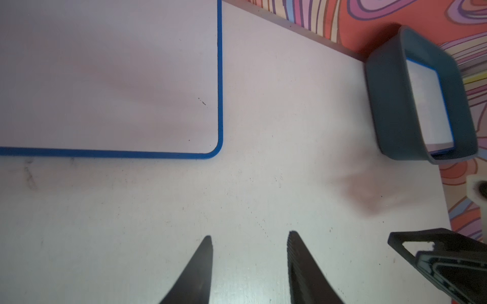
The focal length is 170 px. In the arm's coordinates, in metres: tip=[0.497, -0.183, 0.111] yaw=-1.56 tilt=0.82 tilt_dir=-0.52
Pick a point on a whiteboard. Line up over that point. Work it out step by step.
Whiteboard: at (110, 84)
Where the gripper would land: (201, 220)
Offset right in the image ≈ -0.090 m
Offset up in the image ≈ 0.116 m
Image right, in the arm's axes = (cos(yaw), sin(yaw)) = (cos(-1.56), sin(-1.56)) = (0.011, -1.000)
Image up, in the arm's axes = (-sin(yaw), cos(yaw)) = (1.000, 0.011)
Move = offset right × image right + offset up × image up = -0.090 × (0.011, -1.000) + 0.116 × (1.000, 0.011) = (0.115, 0.091) m
Target = tip + move = (0.497, -0.183) + (0.115, 0.091) = (0.612, -0.092) m
Length of the move = √(0.115² + 0.091²) = 0.147 m
Lined up already (within 0.02 m)? 0.147 ≥ 0.02, so no
